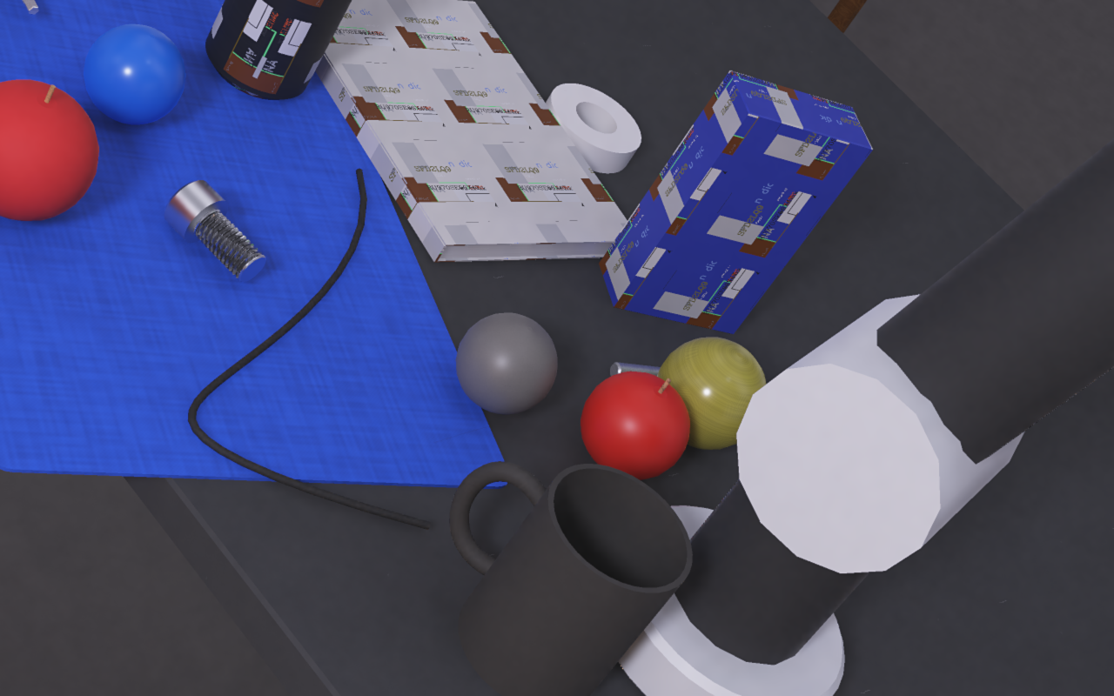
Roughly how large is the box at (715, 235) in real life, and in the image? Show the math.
Physical span ≈ 17.1 cm
Edge pixels: (660, 317), (811, 95)
Apparent span = √((811 - 660)² + (317 - 95)²) = 268 px
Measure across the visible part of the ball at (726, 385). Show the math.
Physical span ≈ 5.1 cm
Edge pixels: (684, 404), (762, 370)
Apparent span = √((762 - 684)² + (404 - 370)²) = 85 px
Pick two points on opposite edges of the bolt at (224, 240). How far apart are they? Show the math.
Physical span ≈ 6.2 cm
Edge pixels: (176, 192), (257, 272)
Apparent span = √((257 - 176)² + (272 - 192)²) = 114 px
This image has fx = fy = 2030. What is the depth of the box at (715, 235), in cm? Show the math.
Depth = focal length × physical span / apparent span = 2030 × 17.1 / 268 = 129.5 cm
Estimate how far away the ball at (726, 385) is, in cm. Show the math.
Depth = focal length × physical span / apparent span = 2030 × 5.1 / 85 = 121.8 cm
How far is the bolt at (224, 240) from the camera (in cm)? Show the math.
Depth = focal length × physical span / apparent span = 2030 × 6.2 / 114 = 110.4 cm
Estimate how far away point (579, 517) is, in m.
1.02
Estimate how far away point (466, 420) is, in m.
1.13
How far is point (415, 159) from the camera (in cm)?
125.6
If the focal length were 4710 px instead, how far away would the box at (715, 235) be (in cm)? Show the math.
Depth = focal length × physical span / apparent span = 4710 × 17.1 / 268 = 300.5 cm
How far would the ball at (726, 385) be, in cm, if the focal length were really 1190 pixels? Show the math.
Depth = focal length × physical span / apparent span = 1190 × 5.1 / 85 = 71.4 cm
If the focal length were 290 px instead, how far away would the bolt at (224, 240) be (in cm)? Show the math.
Depth = focal length × physical span / apparent span = 290 × 6.2 / 114 = 15.8 cm
